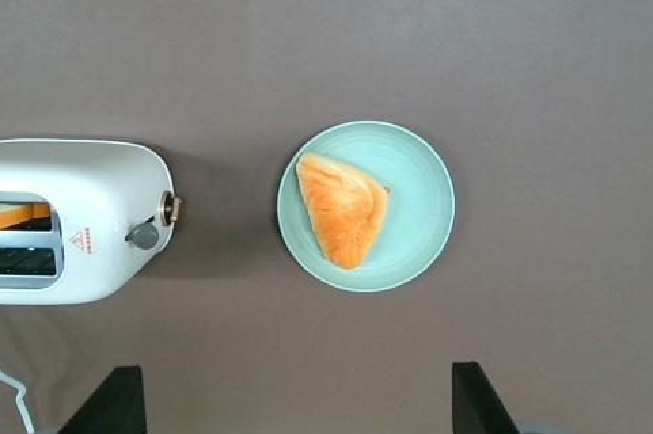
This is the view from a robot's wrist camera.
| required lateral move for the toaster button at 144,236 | Left. |
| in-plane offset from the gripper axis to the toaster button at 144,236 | 16.6 cm to the left; 3.9 cm down. |
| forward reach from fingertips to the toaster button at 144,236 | 31.7 cm. |
